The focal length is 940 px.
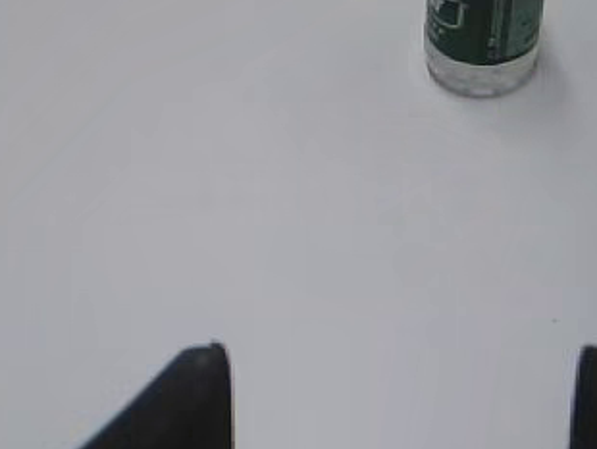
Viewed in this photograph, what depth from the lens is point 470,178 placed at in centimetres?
44.1

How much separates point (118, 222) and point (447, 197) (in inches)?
5.95

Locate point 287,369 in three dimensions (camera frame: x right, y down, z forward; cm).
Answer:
(-0.4, 5.8, 38.9)

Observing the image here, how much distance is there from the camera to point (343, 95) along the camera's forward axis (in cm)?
48.1

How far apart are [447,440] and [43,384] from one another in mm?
162

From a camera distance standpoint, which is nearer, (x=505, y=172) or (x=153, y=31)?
(x=505, y=172)

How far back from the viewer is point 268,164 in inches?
17.96

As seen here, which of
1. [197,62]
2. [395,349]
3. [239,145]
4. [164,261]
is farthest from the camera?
[197,62]

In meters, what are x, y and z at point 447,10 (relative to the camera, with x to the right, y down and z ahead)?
(0.070, -0.100, 0.435)

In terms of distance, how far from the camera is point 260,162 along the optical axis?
0.456 meters

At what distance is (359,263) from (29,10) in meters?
0.253

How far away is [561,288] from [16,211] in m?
0.249

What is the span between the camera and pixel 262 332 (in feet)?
1.315

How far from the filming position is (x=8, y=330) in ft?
1.350

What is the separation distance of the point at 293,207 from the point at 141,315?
8.3 centimetres

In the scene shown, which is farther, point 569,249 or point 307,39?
point 307,39

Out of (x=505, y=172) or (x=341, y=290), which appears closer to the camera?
(x=341, y=290)

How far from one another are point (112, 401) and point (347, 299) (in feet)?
0.336

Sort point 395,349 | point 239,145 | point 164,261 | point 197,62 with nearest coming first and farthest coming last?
point 395,349 < point 164,261 < point 239,145 < point 197,62

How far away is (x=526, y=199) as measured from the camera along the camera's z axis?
1.415ft

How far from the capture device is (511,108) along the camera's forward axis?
0.466 metres

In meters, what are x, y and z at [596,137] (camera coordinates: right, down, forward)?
(0.145, -0.042, 0.451)

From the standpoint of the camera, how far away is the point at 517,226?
16.62 inches
